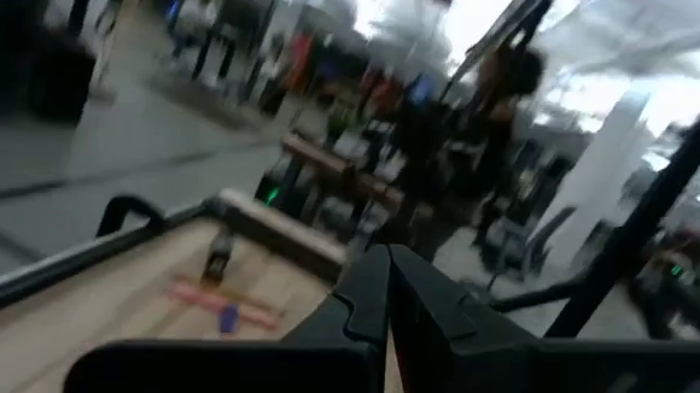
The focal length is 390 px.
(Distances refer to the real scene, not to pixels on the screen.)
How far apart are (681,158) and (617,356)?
0.785m

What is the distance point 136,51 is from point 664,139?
6.502 m

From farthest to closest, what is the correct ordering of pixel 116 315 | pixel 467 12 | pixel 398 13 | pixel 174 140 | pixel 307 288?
1. pixel 398 13
2. pixel 467 12
3. pixel 174 140
4. pixel 307 288
5. pixel 116 315

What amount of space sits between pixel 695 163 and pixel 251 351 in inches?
31.88

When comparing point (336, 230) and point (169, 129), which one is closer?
point (336, 230)

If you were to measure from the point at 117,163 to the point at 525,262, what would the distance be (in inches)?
120.29

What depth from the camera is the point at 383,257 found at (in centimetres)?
9.5

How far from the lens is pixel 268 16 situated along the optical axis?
200.26 inches

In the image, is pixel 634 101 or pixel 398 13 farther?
pixel 398 13

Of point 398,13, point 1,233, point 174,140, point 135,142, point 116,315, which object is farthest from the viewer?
point 398,13

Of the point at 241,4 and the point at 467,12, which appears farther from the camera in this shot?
the point at 241,4

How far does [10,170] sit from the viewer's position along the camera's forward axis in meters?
2.181

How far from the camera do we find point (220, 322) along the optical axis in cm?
54.9

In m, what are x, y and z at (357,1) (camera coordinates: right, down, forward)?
(0.096, -2.357, 4.699)

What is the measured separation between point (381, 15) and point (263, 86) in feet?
5.968

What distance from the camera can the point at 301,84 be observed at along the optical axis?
517.8cm

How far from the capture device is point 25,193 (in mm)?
2066

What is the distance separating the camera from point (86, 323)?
45.4cm

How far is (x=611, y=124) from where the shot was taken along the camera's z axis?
379.4 centimetres

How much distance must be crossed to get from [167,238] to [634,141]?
14.507ft

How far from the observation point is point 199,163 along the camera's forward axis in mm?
3448

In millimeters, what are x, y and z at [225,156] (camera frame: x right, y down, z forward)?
(-1230, -399, 3877)

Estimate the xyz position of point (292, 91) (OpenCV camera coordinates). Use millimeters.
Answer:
(-763, -1409, 5228)
